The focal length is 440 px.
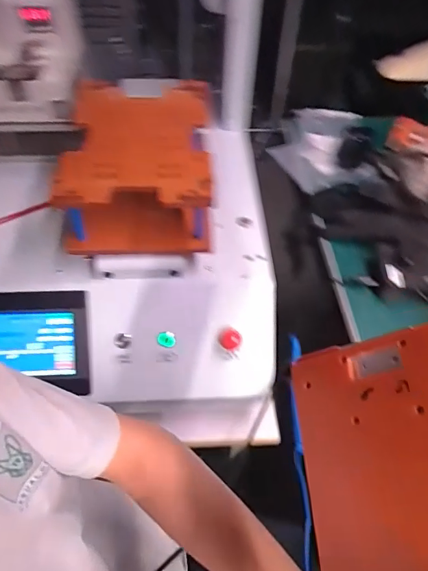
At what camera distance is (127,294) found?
1.951 ft

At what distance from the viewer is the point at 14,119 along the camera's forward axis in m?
0.620

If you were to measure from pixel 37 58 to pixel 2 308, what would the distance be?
0.355m

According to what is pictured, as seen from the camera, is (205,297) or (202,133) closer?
(205,297)

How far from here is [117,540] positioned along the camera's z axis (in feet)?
1.612

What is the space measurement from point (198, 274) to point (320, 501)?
0.374m

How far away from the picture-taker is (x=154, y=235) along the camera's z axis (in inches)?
22.74

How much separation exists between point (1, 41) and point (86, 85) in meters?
0.116

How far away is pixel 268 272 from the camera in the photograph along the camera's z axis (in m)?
0.635

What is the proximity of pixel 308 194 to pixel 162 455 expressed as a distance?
46.1 centimetres

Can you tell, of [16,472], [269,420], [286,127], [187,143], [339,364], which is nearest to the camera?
[339,364]

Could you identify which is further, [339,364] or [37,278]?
[37,278]

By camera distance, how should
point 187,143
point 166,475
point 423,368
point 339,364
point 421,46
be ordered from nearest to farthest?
point 423,368, point 339,364, point 166,475, point 187,143, point 421,46

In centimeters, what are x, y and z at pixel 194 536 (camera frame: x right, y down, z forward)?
(-1.6, 21.0, 36.6)

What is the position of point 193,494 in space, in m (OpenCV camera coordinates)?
(-0.017, 0.177, 0.371)

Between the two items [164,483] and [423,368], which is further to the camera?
[164,483]

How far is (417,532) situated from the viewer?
21.0cm

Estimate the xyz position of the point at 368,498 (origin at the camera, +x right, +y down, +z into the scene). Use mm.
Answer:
(82, 114, 234)

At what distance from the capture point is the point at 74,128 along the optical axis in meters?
0.617

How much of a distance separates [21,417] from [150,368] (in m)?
0.288

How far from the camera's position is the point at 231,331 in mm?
606

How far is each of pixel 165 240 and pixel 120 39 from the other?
961mm

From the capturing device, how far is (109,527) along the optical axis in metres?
0.496
